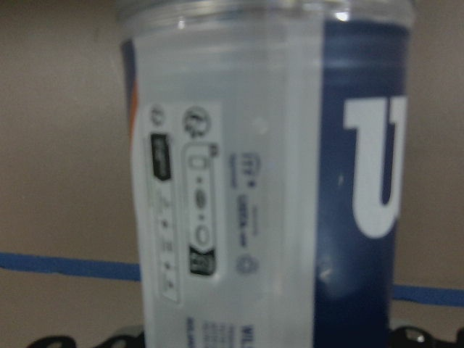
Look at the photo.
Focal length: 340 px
Straight-line range from the fingertips to the can: 11.5 cm.
